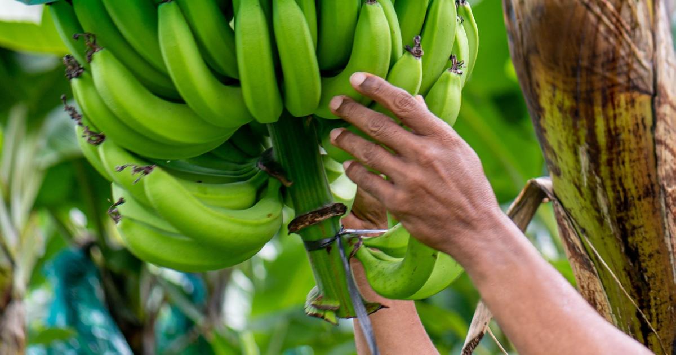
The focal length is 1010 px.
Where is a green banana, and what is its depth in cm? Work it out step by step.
Position in the image: (123, 129)
Endpoints: (73, 94), (193, 156)
Size in the image = sqrt((193 - 73)^2 + (156 - 94)^2) = 135 px
True size: about 12.9 cm
Depth = focal length * true size / size in the image = 1010 * 12.9 / 135 = 96.5 cm
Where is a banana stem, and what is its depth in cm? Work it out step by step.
Position in the image: (308, 200)
Endpoints: (288, 115), (337, 320)
Size in the image = sqrt((337 - 288)^2 + (320 - 115)^2) = 211 px
True size: about 20.2 cm
Depth = focal length * true size / size in the image = 1010 * 20.2 / 211 = 96.7 cm
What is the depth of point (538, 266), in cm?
86.4
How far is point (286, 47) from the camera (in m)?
0.894
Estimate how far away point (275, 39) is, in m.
0.922
